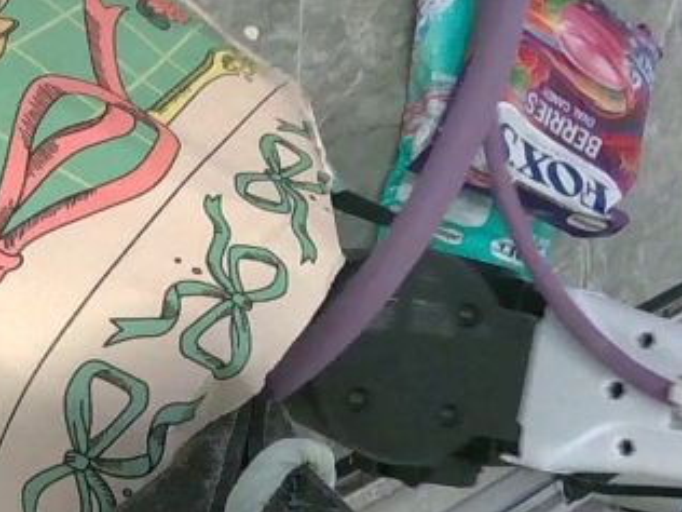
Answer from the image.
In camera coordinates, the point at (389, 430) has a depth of 8.6 inches.
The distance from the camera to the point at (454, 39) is 17.4 inches.
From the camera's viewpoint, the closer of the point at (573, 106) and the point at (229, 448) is the point at (229, 448).
